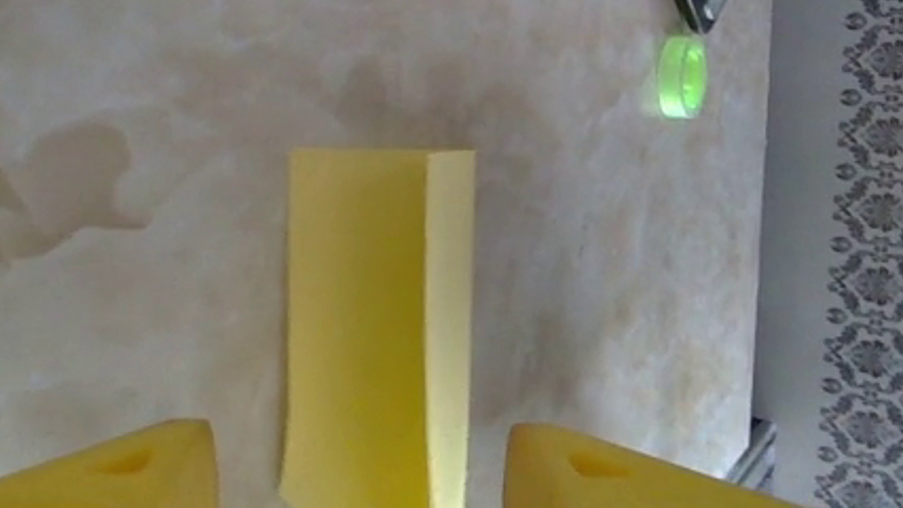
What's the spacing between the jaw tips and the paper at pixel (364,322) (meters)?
Estimated at 0.13 meters.
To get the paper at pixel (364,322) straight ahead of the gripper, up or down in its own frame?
It's down in the gripper's frame.
